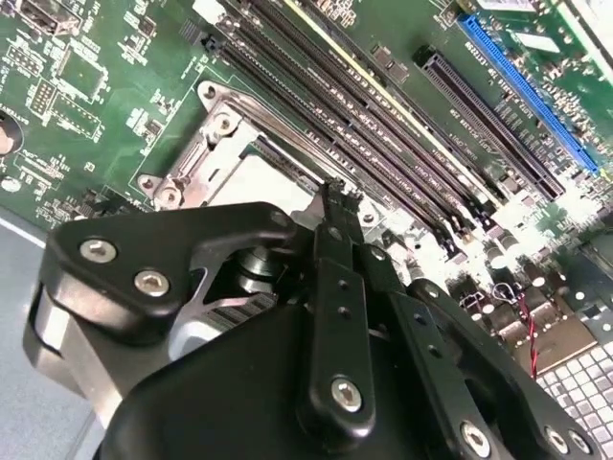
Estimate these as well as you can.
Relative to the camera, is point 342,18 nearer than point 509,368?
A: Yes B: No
B
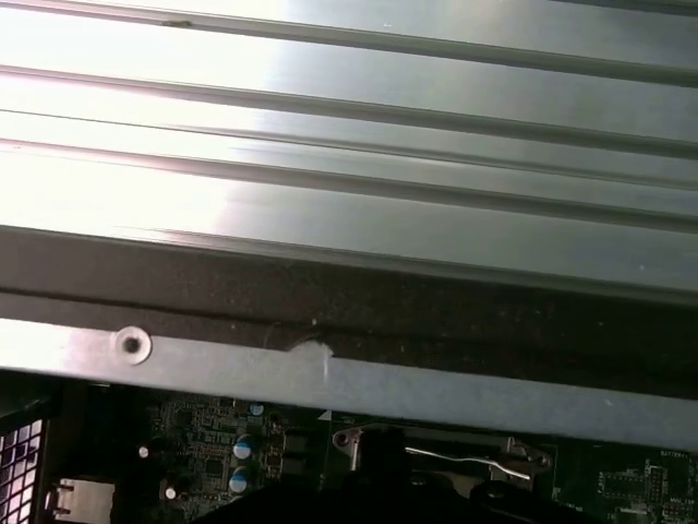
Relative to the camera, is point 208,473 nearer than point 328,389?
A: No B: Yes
A
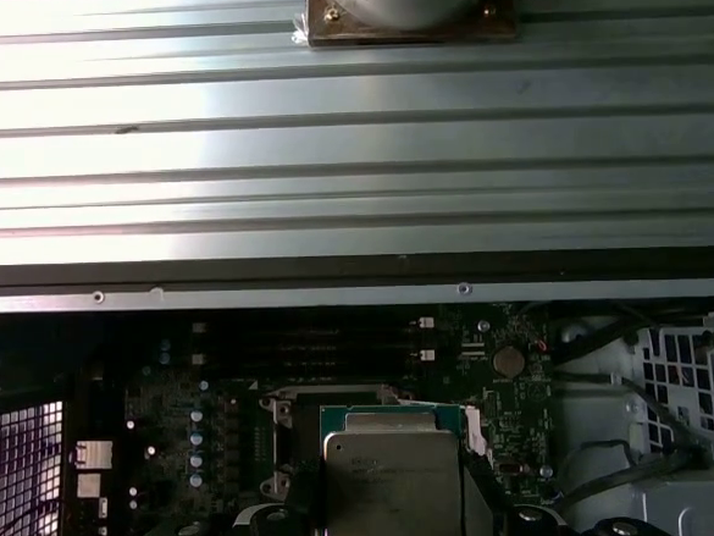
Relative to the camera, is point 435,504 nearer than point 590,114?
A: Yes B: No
A
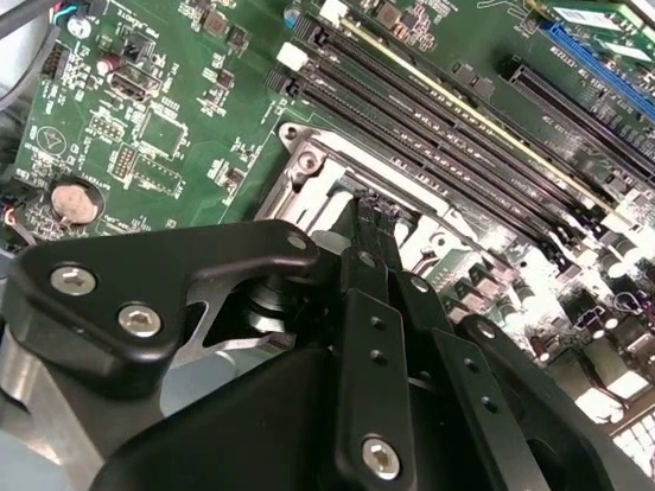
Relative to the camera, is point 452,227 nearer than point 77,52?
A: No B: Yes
A
